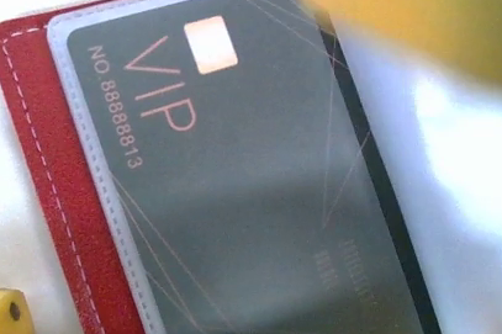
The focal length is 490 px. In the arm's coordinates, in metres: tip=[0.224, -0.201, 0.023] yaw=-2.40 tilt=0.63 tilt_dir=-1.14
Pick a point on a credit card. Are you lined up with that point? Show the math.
Credit card: pixel (252, 248)
Spot straight below the gripper: (269, 314)
Error right in the image ≈ -0.003 m
Error up in the image ≈ 0.013 m
Image right, in the arm's axes = (cos(yaw), sin(yaw)) = (cos(-2.40), sin(-2.40)) = (-0.737, -0.675)
Image up, in the arm's axes = (-sin(yaw), cos(yaw)) = (0.675, -0.737)
Move = error right × image right + error up × image up = -0.003 × (-0.737, -0.675) + 0.013 × (0.675, -0.737) = (0.011, -0.008) m
New position = tip + move = (0.224, -0.201) + (0.011, -0.008) = (0.235, -0.209) m
Distance to move = √(0.011² + (-0.008)²) = 0.014 m
Lined up (within 0.02 m)? 0.014 < 0.02, so yes
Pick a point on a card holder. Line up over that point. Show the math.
Card holder: pixel (79, 194)
Spot straight below the gripper: (269, 314)
Error right in the image ≈ -0.037 m
Error up in the image ≈ 0.023 m
Image right, in the arm's axes = (cos(yaw), sin(yaw)) = (cos(-2.40), sin(-2.40)) = (-0.737, -0.675)
Image up, in the arm's axes = (-sin(yaw), cos(yaw)) = (0.675, -0.737)
Move = error right × image right + error up × image up = -0.037 × (-0.737, -0.675) + 0.023 × (0.675, -0.737) = (0.043, 0.008) m
New position = tip + move = (0.224, -0.201) + (0.043, 0.008) = (0.267, -0.193) m
Distance to move = √(0.043² + 0.008²) = 0.044 m
Lined up before moving (within 0.02 m)? 0.044 ≥ 0.02, so no
